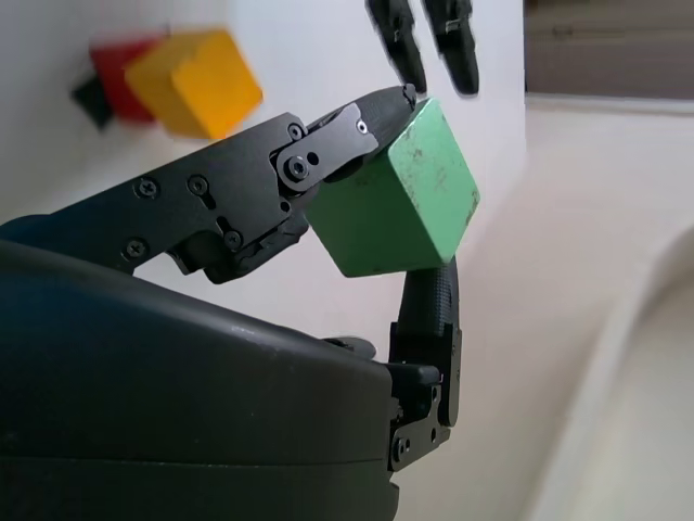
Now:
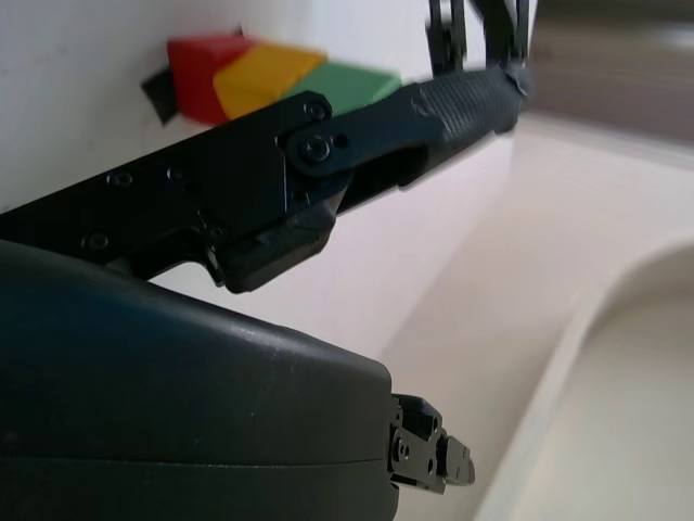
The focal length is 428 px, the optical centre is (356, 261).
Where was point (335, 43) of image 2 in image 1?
[284, 35]
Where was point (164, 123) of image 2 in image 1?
[101, 130]
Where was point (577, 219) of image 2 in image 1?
[611, 195]
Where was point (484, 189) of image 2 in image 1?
[499, 174]
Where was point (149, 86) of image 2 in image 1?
[80, 92]
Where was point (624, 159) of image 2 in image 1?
[660, 124]
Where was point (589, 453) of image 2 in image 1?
[650, 448]
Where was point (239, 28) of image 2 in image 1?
[166, 29]
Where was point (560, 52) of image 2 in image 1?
[580, 28]
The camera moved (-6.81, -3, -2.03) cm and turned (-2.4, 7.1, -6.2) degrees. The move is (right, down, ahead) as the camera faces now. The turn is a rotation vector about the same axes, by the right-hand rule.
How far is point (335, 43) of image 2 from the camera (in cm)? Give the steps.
Match in image 1: (284, 35)
Lens distortion: small
Corrected for the turn = (284, 35) rotated by (2.4, -7.1, 6.2) degrees = (253, -5)
Disparity in x = 253 − 335 = -82 px
Pixels from centre = 253 − 356 = -103 px
Depth = (focal length × move right − pixels from centre × move ahead) / disparity = (428 × (-6.81) − (-103) × (-2.03)) / (-82) = (-2914.68 − 209.09) / (-82) = -3123.77 / (-82) = 38.1 cm
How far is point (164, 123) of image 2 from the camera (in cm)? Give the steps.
Match in image 1: (101, 130)
Lens distortion: small
Corrected for the turn = (101, 130) rotated by (2.4, -7.1, 6.2) degrees = (37, 65)
Disparity in x = 37 − 164 = -127 px
Pixels from centre = 37 − 356 = -319 px
Depth = (focal length × move right − pixels from centre × move ahead) / disparity = (428 × (-6.81) − (-319) × (-2.03)) / (-127) = (-2914.68 − 647.57) / (-127) = -3562.25 / (-127) = 28.0 cm
